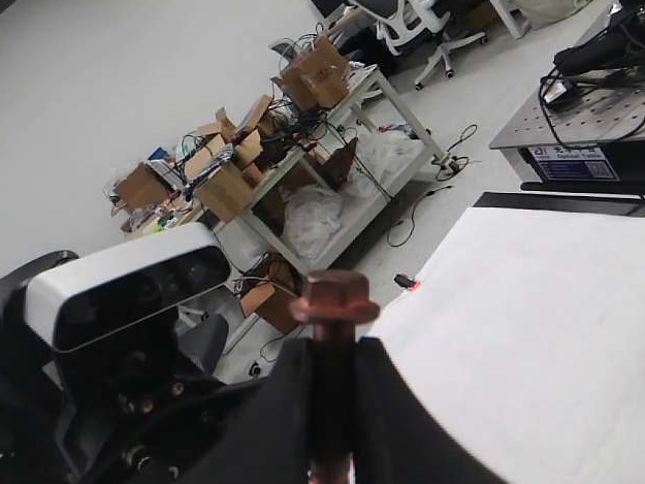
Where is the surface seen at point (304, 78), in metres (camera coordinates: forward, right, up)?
(2.332, -0.081, 0.754)

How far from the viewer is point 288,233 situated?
2859mm

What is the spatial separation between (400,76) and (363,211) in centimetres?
261.0

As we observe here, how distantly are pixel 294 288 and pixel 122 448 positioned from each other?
102.03 inches

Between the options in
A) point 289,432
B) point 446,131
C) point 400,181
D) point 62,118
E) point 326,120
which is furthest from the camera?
point 62,118

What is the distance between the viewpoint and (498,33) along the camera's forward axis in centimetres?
377.0

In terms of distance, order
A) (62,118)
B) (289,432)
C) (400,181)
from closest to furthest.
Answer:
(289,432), (400,181), (62,118)

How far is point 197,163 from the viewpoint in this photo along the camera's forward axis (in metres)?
2.85

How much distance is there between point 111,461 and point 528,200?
2.323 feet

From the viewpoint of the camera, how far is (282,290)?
2.69 m

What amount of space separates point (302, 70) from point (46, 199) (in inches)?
93.91

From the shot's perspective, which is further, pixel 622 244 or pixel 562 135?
pixel 562 135

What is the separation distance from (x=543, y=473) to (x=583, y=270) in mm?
237

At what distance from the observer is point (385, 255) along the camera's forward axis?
2.57m

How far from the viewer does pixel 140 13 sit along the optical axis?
3.82 m

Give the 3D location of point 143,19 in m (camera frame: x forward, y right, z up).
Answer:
(3.835, -1.348, 1.685)

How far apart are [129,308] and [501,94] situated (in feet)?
10.29

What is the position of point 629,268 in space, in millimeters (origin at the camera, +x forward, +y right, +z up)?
(543, 326, -28)

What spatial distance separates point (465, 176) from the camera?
2.57 m

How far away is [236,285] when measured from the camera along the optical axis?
2.85 meters

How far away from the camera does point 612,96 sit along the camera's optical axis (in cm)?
67.7

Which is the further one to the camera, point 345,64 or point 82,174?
point 82,174

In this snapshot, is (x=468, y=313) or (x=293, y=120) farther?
(x=293, y=120)
